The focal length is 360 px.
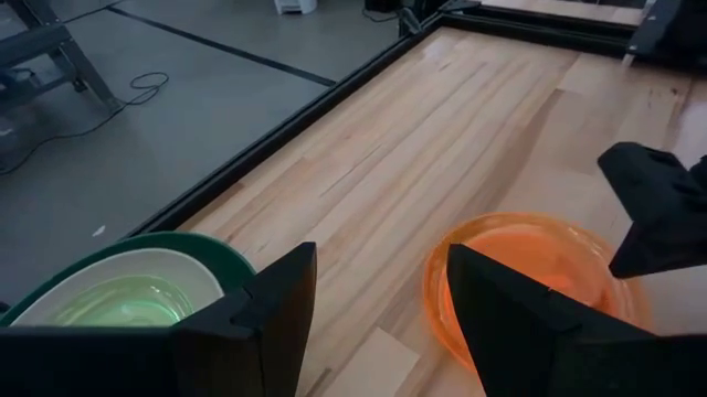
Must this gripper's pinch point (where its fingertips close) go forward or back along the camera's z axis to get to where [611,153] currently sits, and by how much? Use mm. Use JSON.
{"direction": "forward", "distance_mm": 87}

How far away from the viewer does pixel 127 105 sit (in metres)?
2.518

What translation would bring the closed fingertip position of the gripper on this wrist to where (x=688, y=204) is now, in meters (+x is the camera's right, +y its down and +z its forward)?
(0.159, -0.018, 0.070)

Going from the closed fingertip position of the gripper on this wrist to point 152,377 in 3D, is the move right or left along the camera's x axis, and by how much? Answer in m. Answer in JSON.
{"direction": "left", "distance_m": 0.030}

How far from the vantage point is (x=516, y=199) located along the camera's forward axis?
375 mm

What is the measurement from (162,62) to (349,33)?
1.565 metres

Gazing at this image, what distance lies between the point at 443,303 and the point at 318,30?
317.0 cm

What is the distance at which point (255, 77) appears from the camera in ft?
8.466

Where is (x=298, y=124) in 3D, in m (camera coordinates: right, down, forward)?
(-0.078, -0.107, 0.488)

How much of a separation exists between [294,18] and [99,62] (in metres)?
1.737

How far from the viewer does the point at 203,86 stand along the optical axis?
2.588 m

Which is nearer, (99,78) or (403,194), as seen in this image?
(403,194)

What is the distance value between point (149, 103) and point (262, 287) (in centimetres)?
292.0

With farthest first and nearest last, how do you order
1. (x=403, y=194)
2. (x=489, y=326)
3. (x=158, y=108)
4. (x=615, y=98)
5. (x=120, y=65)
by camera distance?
1. (x=120, y=65)
2. (x=158, y=108)
3. (x=615, y=98)
4. (x=403, y=194)
5. (x=489, y=326)

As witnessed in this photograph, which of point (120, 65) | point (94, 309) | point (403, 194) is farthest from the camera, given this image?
point (120, 65)

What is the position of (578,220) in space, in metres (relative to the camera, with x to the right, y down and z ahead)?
(0.218, 0.017, 0.349)

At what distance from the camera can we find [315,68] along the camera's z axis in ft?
8.458

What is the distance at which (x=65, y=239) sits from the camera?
1.695 meters

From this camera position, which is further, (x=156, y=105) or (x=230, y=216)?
(x=156, y=105)

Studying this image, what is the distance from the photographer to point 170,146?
2128 mm

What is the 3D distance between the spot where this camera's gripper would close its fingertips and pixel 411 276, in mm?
229

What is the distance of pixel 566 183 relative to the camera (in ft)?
1.255

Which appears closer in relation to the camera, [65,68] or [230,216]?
[230,216]

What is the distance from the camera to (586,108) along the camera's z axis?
465mm

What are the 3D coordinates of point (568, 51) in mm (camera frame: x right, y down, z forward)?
(339, -243, 566)

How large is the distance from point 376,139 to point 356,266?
19.1cm

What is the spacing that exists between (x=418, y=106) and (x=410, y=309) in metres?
0.307
